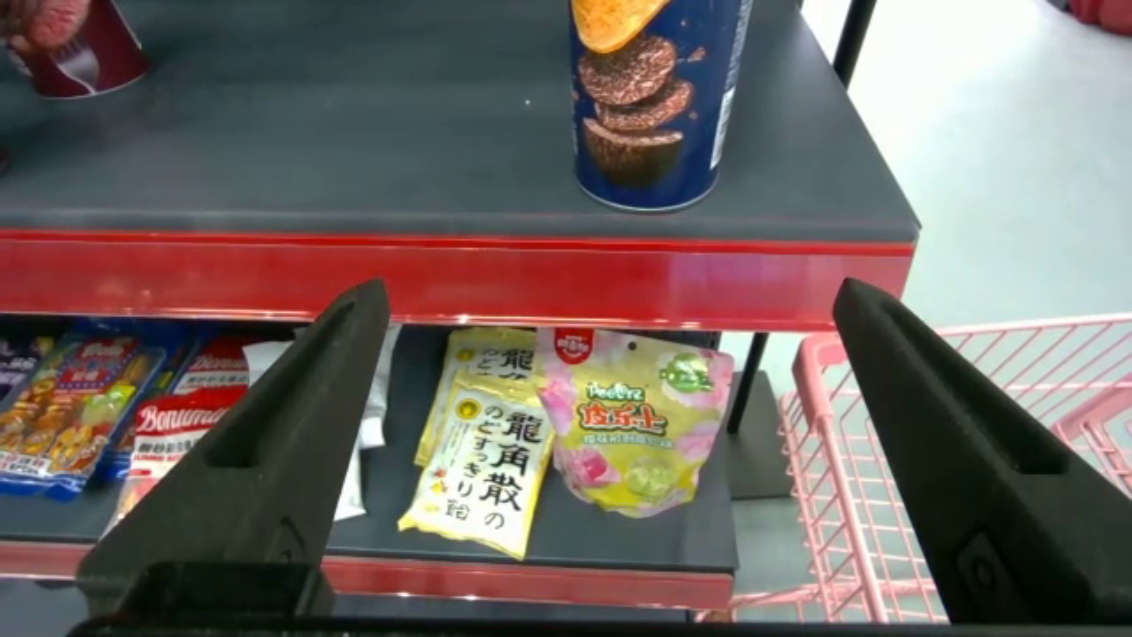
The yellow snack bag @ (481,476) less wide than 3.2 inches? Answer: No.
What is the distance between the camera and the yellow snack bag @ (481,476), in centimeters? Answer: 62.7 centimeters.
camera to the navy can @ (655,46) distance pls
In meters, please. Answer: 0.206 meters.
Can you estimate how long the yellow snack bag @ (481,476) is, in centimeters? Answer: 17.8 centimeters.
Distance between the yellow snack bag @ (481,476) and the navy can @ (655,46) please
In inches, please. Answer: 20.3 inches.
